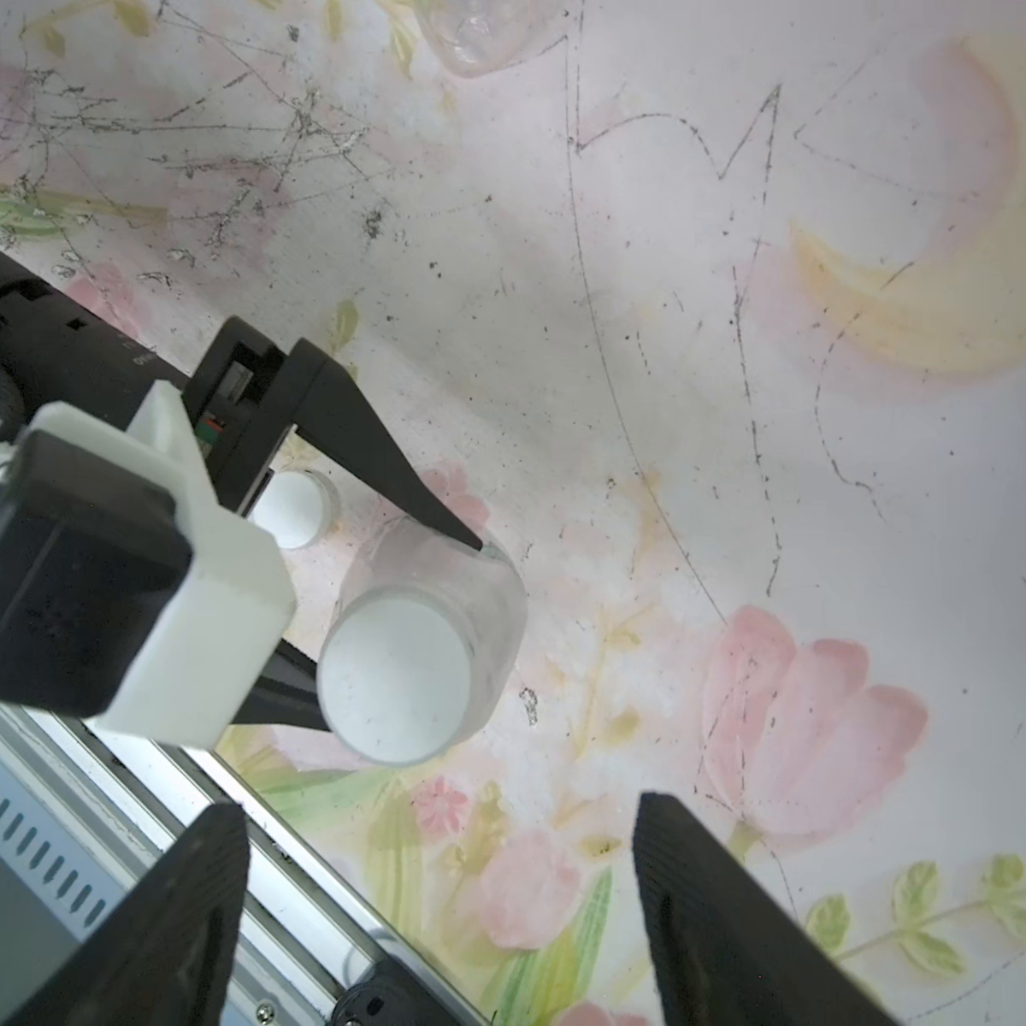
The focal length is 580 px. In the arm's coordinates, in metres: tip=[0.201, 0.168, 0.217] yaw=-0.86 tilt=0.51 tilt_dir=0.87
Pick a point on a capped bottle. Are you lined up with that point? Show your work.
Capped bottle: pixel (422, 648)
Where the gripper would land: (453, 738)
Error right in the image ~ -0.008 m
Error up in the image ~ 0.020 m
Image right, in the arm's axes = (cos(yaw), sin(yaw)) = (cos(-0.86), sin(-0.86)) = (0.652, -0.758)
Image up, in the arm's axes = (-sin(yaw), cos(yaw)) = (0.758, 0.652)
Move = error right * image right + error up * image up = -0.008 * (0.652, -0.758) + 0.020 * (0.758, 0.652) = (0.010, 0.019) m
Target = tip + move = (0.201, 0.168) + (0.010, 0.019) = (0.211, 0.187) m
Length of the move = sqrt(0.010**2 + 0.019**2) = 0.021 m
Lined up (within 0.02 m)? 0.021 >= 0.02, so no
